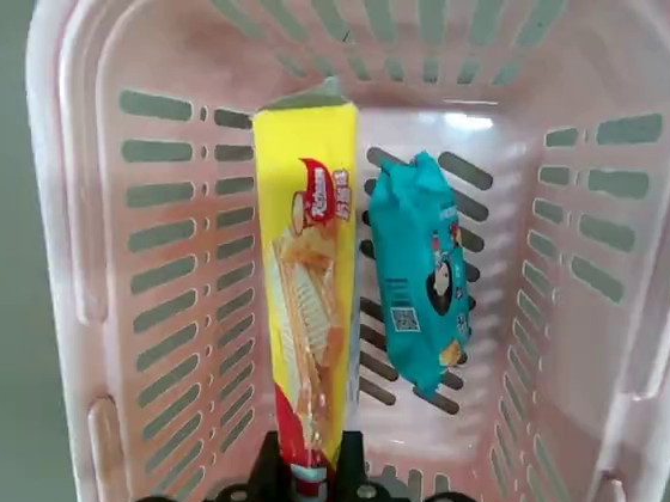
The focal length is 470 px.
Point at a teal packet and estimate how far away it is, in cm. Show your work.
Location: (414, 214)
Edges: (407, 165), (436, 386)
Size in the image = sqrt((436 - 407)**2 + (386 - 165)**2) = 223 px
True size ~ 11.8 cm
Depth = focal length * true size / size in the image = 470 * 11.8 / 223 = 24.9 cm
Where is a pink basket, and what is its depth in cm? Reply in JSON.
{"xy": [568, 116], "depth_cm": 19.9}
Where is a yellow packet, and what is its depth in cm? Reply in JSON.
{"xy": [305, 146], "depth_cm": 11.8}
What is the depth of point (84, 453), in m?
0.171
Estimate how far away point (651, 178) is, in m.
0.134
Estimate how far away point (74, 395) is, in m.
0.164
